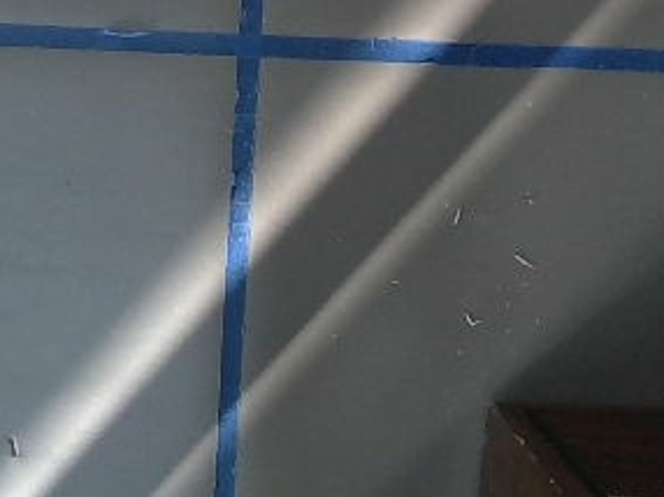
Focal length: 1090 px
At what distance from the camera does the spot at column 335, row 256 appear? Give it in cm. Its depth is about 49.8 centimetres.
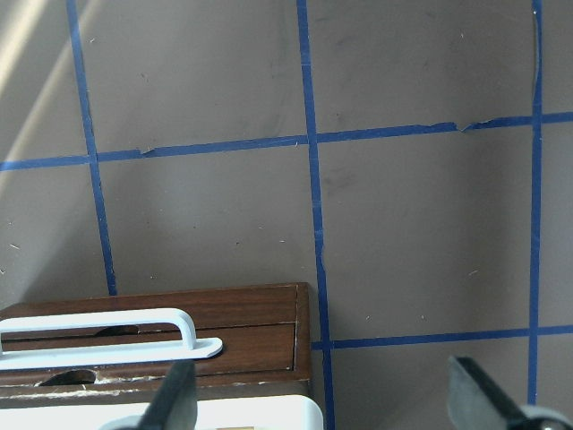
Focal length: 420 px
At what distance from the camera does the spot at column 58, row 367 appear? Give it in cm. Its depth is about 31.3 centimetres.
